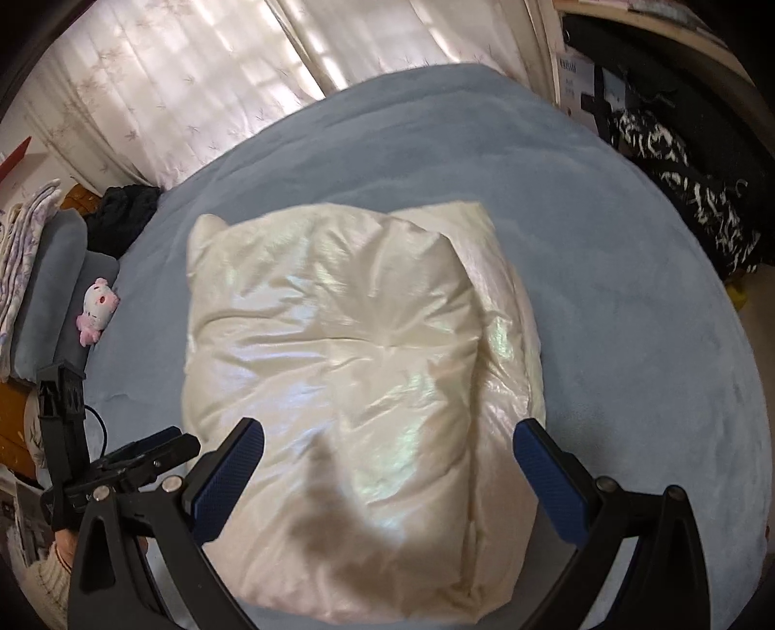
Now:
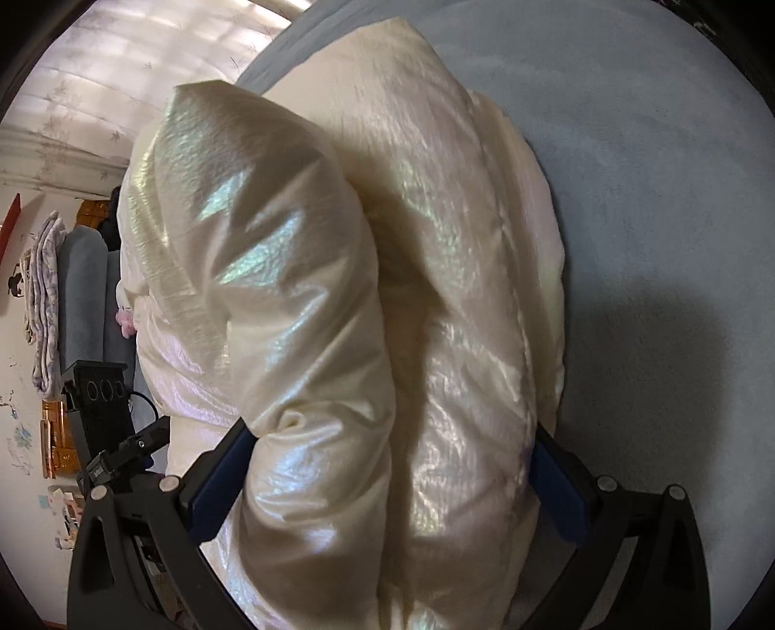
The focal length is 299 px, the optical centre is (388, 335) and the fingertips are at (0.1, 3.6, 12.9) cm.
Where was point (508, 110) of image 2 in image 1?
[519, 270]
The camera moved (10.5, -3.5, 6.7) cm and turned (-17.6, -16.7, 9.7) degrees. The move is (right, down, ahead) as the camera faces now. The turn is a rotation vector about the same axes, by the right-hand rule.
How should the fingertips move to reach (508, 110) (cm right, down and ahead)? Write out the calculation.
Same point in image 1: (519, 270)
Lens distortion: too large to triangulate
Depth ≈ 10.9 cm
Right of the camera ≈ 6.0 cm
Down from the camera ≈ -11.3 cm
Offset = (right, down, depth) - fingertips = (6.0, -11.3, 10.9) - (0.1, 3.6, 12.9) = (5.9, -14.9, -2.0) cm
Would closing now pinch that exact spot? no
